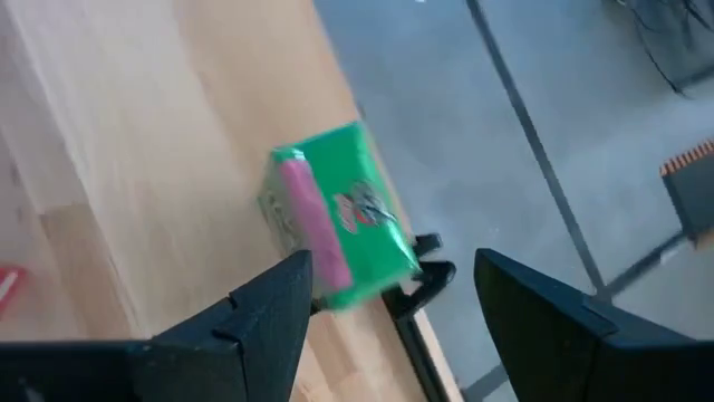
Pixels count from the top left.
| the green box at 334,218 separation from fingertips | 4.3 cm |
